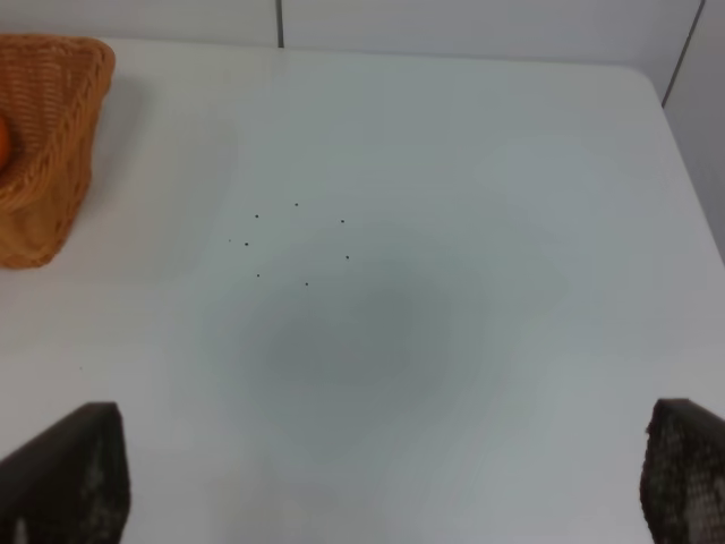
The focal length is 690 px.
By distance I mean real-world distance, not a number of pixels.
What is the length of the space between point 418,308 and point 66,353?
23.5cm

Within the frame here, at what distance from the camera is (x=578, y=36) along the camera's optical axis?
69.1cm

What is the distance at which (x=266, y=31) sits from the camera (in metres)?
0.708

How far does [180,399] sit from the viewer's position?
43.1 cm

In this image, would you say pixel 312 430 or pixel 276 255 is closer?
pixel 312 430

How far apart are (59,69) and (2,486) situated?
0.526m

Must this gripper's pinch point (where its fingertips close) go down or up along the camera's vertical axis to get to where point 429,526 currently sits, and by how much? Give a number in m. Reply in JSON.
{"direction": "down", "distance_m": 0.110}

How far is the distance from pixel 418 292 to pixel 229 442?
0.550 feet

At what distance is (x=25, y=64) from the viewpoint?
0.541 metres

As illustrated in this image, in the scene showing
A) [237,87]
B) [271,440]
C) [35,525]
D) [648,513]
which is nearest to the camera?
[35,525]

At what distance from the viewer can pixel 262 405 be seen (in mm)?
429

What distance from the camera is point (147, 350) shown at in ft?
1.488

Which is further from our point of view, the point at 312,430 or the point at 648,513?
the point at 312,430

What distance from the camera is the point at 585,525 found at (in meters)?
0.386

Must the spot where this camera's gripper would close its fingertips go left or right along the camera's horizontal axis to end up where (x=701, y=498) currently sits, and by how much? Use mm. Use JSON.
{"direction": "right", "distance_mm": 48}

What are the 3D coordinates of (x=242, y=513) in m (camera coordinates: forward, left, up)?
(0.384, 0.067, -0.133)

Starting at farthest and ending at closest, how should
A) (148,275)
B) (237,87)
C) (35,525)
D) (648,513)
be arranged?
1. (237,87)
2. (148,275)
3. (648,513)
4. (35,525)

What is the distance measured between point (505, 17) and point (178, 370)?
0.469 metres

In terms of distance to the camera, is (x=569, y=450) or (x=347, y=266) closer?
(x=569, y=450)

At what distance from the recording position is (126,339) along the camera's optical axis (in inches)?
18.08

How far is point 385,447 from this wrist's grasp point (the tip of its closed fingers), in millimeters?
302

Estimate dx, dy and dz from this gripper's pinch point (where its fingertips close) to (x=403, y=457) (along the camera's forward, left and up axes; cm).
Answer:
(28.9, -2.0, -7.9)

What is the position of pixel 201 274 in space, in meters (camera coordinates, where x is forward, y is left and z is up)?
(0.498, 0.118, -0.001)

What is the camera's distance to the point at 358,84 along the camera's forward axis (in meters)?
0.667

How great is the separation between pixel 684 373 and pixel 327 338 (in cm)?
23.4

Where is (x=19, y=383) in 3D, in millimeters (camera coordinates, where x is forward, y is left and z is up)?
(436, 216, -69)

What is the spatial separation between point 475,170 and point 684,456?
492mm
